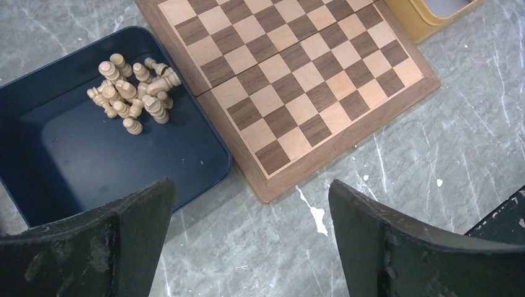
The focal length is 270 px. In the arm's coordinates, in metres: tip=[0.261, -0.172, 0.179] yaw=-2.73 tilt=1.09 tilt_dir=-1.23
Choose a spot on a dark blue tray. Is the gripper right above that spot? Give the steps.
Dark blue tray: at (75, 163)
Going straight down, the gripper lands at: (235, 193)
Error right in the picture: about -0.179 m
Error up in the picture: about 0.028 m
Picture right, in the arm's axes = (cos(yaw), sin(yaw)) = (cos(-2.73), sin(-2.73)) = (-0.916, -0.400)
Picture up, in the arm's axes = (-sin(yaw), cos(yaw)) = (0.400, -0.916)
Move = error right * picture right + error up * picture up = -0.179 * (-0.916, -0.400) + 0.028 * (0.400, -0.916) = (0.175, 0.046) m
Goal = tip + move = (0.261, -0.172) + (0.175, 0.046) = (0.436, -0.126) m
Distance to move = sqrt(0.175^2 + 0.046^2) = 0.181 m
Lined up (within 0.02 m)? 0.181 >= 0.02, so no
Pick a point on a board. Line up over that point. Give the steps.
Board: at (314, 71)
Going straight down, the gripper lands at: (235, 193)
Error right in the picture: about 0.091 m
Error up in the picture: about 0.148 m
Picture right, in the arm's axes = (cos(yaw), sin(yaw)) = (cos(-2.73), sin(-2.73)) = (-0.916, -0.400)
Picture up, in the arm's axes = (-sin(yaw), cos(yaw)) = (0.400, -0.916)
Move = error right * picture right + error up * picture up = 0.091 * (-0.916, -0.400) + 0.148 * (0.400, -0.916) = (-0.024, -0.172) m
Goal = tip + move = (0.261, -0.172) + (-0.024, -0.172) = (0.237, -0.344) m
Distance to move = sqrt((-0.024)^2 + (-0.172)^2) = 0.174 m
Lined up already (within 0.02 m)? 0.174 >= 0.02, so no
